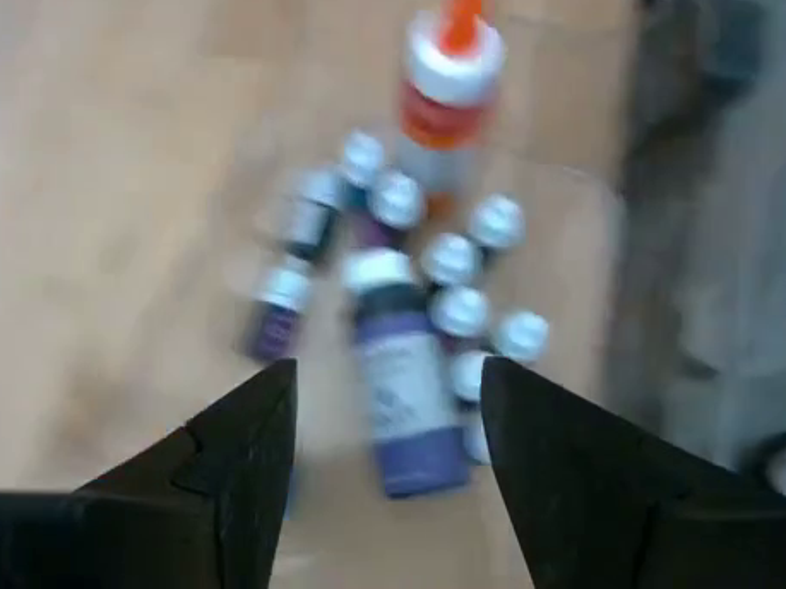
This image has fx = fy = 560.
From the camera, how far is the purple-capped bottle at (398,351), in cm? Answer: 20.4 cm
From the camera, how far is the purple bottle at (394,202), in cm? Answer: 22.2 cm
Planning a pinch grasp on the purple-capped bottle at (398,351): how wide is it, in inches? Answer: 1.3 in
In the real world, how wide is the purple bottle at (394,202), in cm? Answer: 2.1 cm
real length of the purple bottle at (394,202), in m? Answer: 0.031 m
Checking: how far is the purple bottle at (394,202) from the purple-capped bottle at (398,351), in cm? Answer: 6.0 cm
